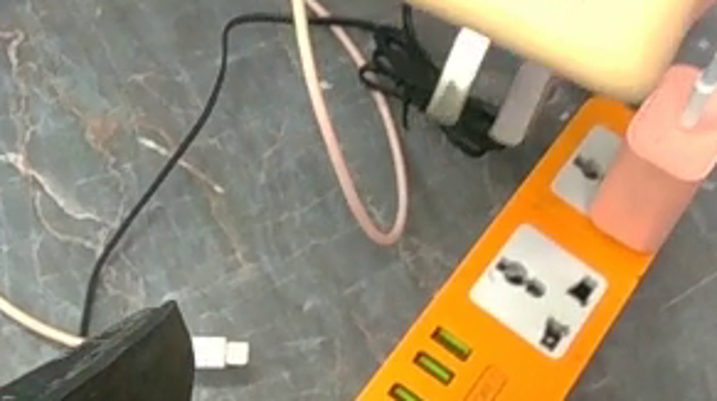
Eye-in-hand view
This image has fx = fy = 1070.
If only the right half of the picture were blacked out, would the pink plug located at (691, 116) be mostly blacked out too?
yes
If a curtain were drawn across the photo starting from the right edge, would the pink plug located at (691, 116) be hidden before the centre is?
yes
